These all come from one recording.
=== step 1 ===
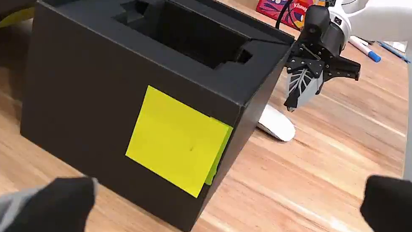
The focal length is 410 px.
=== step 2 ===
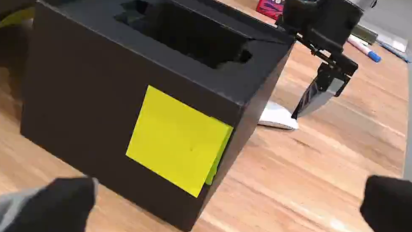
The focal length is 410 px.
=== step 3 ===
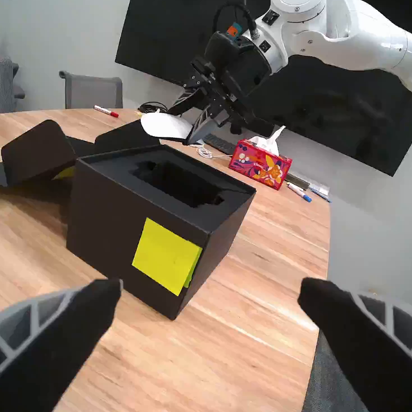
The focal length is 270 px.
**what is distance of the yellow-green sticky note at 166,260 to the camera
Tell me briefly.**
0.354 m or so.

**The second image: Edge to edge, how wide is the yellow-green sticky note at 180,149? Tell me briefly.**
roughly 0.081 m

